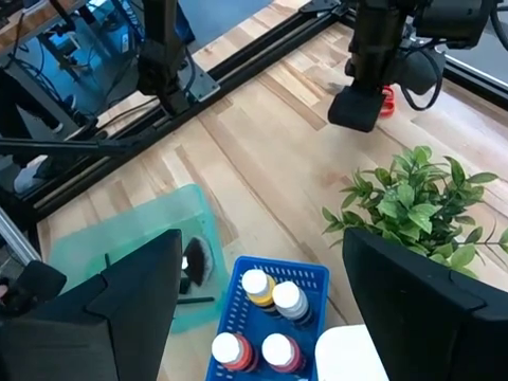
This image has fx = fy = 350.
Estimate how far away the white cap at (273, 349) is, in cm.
31.7
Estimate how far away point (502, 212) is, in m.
0.414
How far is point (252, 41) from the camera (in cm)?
72.9
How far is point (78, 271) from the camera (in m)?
0.558
